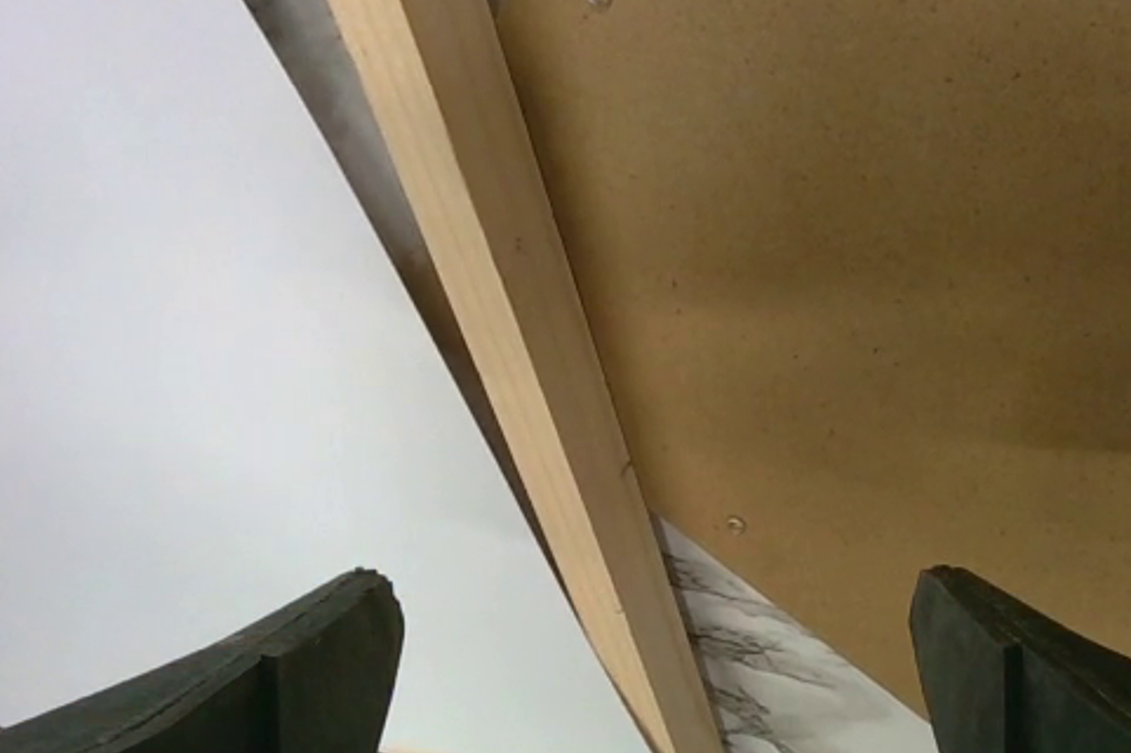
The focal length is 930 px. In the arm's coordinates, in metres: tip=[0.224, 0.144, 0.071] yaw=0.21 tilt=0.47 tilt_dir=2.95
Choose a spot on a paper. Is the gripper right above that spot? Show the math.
Paper: at (203, 415)
Spot straight below the gripper: (773, 407)
Error right in the image ≈ -0.173 m
Error up in the image ≈ -0.049 m
Image right, in the arm's axes = (cos(yaw), sin(yaw)) = (cos(0.21), sin(0.21)) = (0.978, 0.208)
Image up, in the arm's axes = (-sin(yaw), cos(yaw)) = (-0.208, 0.978)
Move = error right × image right + error up × image up = -0.173 × (0.978, 0.208) + (-0.049) × (-0.208, 0.978) = (-0.159, -0.084) m
Target = tip + move = (0.224, 0.144) + (-0.159, -0.084) = (0.065, 0.060) m
Distance to move = √((-0.159)² + (-0.084)²) = 0.180 m
Lined up (within 0.02 m)? 0.180 ≥ 0.02, so no
